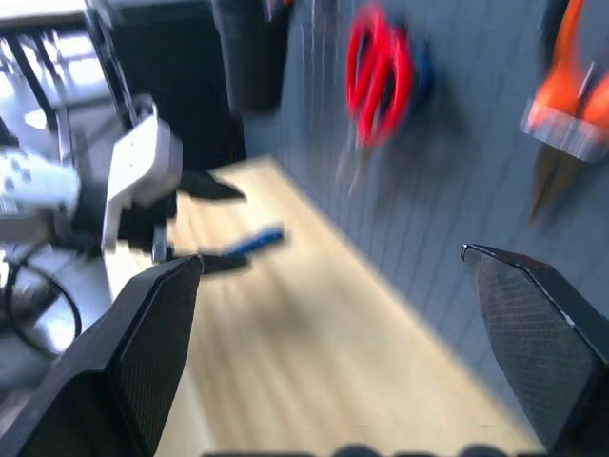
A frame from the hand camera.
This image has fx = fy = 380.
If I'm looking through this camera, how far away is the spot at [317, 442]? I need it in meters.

Roughly 0.310 meters.

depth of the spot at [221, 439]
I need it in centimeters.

Roughly 31.3 centimeters.

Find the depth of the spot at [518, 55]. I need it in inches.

Roughly 8.1 inches.

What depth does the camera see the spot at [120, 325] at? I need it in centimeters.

Roughly 6.8 centimeters.

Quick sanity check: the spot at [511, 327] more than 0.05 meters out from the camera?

Yes.

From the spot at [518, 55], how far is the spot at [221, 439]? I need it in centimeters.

Roughly 34.7 centimeters.

